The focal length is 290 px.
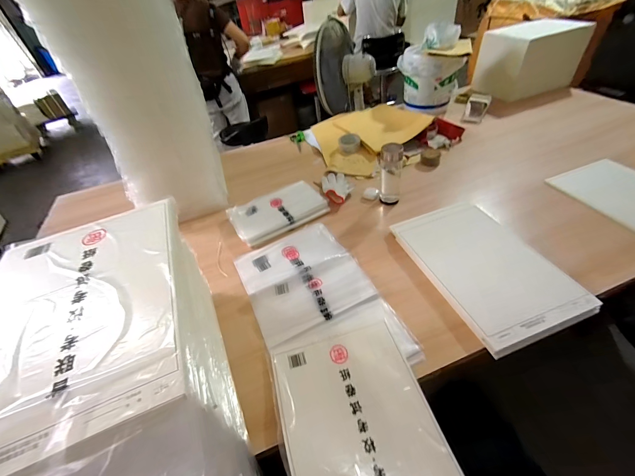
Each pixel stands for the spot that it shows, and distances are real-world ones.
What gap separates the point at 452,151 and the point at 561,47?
68.7 cm

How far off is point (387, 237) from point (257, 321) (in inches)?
16.79

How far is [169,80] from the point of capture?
760 mm

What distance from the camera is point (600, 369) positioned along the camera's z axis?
124.5 centimetres

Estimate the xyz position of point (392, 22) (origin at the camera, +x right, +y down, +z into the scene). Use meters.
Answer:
(0.535, -1.545, 2.080)

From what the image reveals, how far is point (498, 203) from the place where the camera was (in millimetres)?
950

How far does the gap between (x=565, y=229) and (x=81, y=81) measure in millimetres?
1296

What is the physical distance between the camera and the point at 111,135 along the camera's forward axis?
769 mm

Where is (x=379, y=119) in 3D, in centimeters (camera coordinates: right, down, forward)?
(27.2, -51.8, 127.4)

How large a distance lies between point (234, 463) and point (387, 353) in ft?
1.131

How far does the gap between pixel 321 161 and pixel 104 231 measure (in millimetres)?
850

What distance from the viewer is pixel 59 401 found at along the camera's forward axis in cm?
29.1

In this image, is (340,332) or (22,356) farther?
(340,332)

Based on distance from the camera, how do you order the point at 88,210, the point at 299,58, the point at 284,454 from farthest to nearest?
the point at 299,58 > the point at 88,210 > the point at 284,454

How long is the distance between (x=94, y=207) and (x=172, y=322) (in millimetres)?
779

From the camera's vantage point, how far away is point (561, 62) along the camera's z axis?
4.045 ft

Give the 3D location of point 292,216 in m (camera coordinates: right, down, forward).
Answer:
(-0.079, -0.066, 0.916)

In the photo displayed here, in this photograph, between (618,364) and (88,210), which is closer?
(88,210)

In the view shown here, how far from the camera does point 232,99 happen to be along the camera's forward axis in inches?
83.95

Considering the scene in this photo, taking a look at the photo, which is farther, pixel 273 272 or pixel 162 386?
pixel 273 272

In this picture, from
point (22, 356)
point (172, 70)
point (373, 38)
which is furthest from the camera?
point (373, 38)

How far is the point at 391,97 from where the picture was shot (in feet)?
8.459

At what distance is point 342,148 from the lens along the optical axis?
118.2 centimetres
